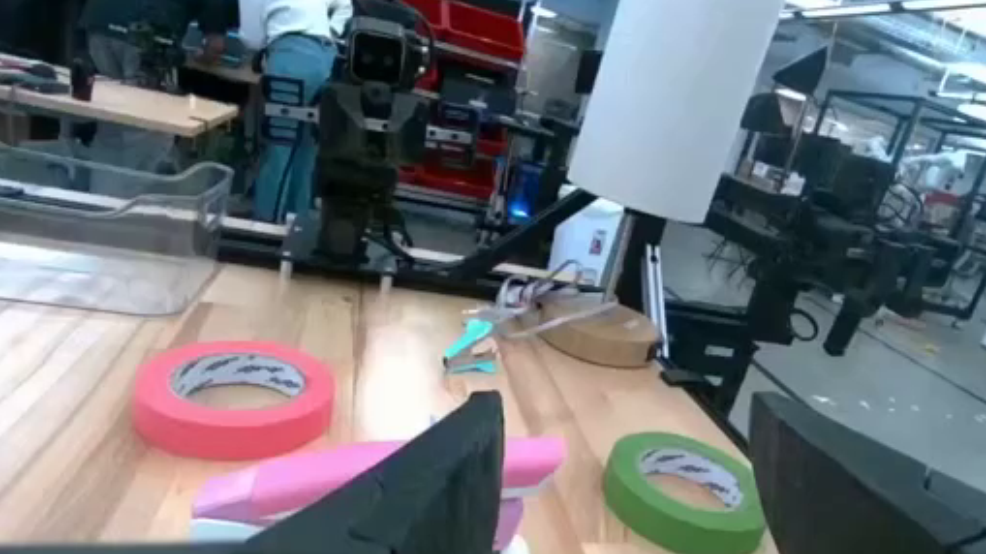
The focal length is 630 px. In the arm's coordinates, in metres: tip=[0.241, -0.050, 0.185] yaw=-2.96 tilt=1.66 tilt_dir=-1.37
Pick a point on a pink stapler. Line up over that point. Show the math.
Pink stapler: pixel (248, 496)
Spot straight below the gripper: below the image
Error right in the image ≈ -0.129 m
Error up in the image ≈ 0.155 m
Image right, in the arm's axes = (cos(yaw), sin(yaw)) = (cos(-2.96), sin(-2.96)) = (-0.984, -0.181)
Image up, in the arm's axes = (-sin(yaw), cos(yaw)) = (0.181, -0.984)
Move = error right · image right + error up · image up = -0.129 · (-0.984, -0.181) + 0.155 · (0.181, -0.984) = (0.155, -0.129) m
Goal = tip + move = (0.241, -0.050) + (0.155, -0.129) = (0.396, -0.179) m
Distance to move = √(0.155² + (-0.129)²) = 0.202 m
Lined up before the move (within 0.02 m)? 0.202 ≥ 0.02, so no
